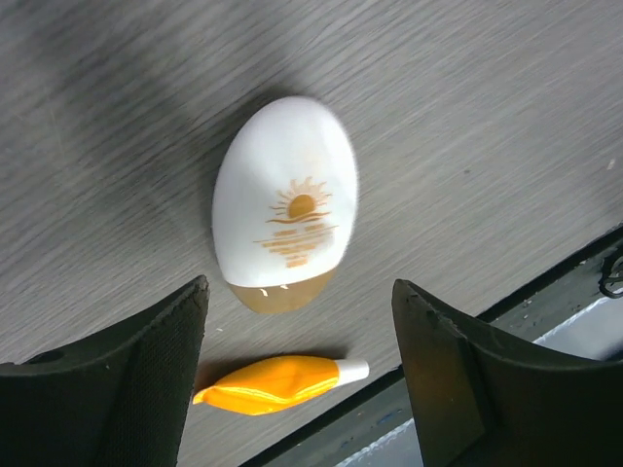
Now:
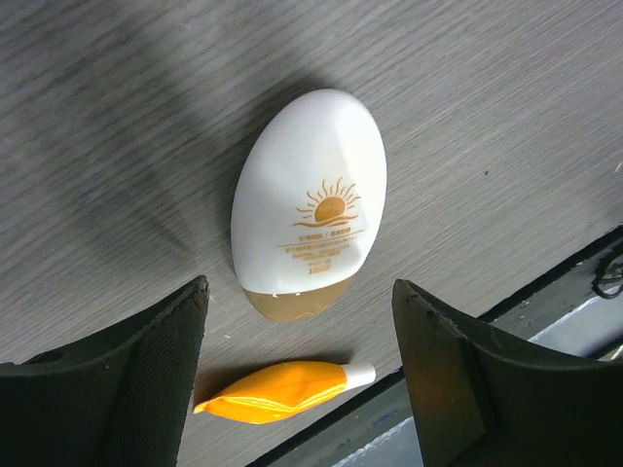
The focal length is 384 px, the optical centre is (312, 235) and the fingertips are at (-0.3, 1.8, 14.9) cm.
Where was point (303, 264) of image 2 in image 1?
[280, 258]
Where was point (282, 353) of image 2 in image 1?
[276, 347]
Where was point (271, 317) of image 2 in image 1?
[255, 310]
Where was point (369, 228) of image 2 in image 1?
[342, 224]
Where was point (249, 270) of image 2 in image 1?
[231, 265]
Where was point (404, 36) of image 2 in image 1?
[366, 45]
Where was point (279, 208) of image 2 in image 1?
[254, 207]
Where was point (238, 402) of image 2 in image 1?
[233, 392]
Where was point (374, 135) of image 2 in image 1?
[340, 138]
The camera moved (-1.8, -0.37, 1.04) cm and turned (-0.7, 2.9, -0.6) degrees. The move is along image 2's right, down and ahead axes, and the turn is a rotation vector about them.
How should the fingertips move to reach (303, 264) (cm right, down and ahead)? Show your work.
Match in image 1: (280, 258)
Lens distortion: small
With the camera's turn undone = (280, 258) rotated by (0.7, -2.9, 0.6) degrees = (260, 253)
Parallax in x = 260 - 303 = -43 px
Pixels from centre = 260 - 312 = -52 px
Depth = (focal length * move right - pixels from centre * move ahead) / parallax = (384 * (-1.8) - (-52) * 1.04) / (-43) = (-691.2 - (-54.08)) / (-43) = -637.12 / (-43) = 14.8 cm
Right of the camera = (x - centre x) * depth / focal length = (303 - 312) * 14.8 / 384 = -0.3 cm
Down from the camera = (y - centre y) * depth / focal length = (264 - 235) * 14.8 / 384 = 1.1 cm
Offset = (right, down, depth) - fingertips = (-0.3, 1.1, 14.8) - (-0.3, 1.8, 14.9) = (0.0, -0.7, -0.1) cm
Between the fingers? yes
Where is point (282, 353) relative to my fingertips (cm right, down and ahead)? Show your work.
Match in image 1: (276, 347)
Lens distortion: small
With the camera's turn undone = (276, 347) rotated by (0.7, -2.9, 0.6) degrees = (255, 342)
Parallax in x = 255 - 282 = -27 px
Pixels from centre = 255 - 312 = -57 px
Depth = (focal length * move right - pixels from centre * move ahead) / parallax = (384 * (-1.8) - (-57) * 1.04) / (-27) = (-691.2 - (-59.28)) / (-27) = -631.92 / (-27) = 23.4 cm
Right of the camera = (x - centre x) * depth / focal length = (282 - 312) * 23.4 / 384 = -1.8 cm
Down from the camera = (y - centre y) * depth / focal length = (353 - 235) * 23.4 / 384 = 7.2 cm
Offset = (right, down, depth) - fingertips = (-1.8, 7.2, 23.4) - (-0.3, 1.8, 14.9) = (-1.5, 5.4, 8.5) cm
Between the fingers? no
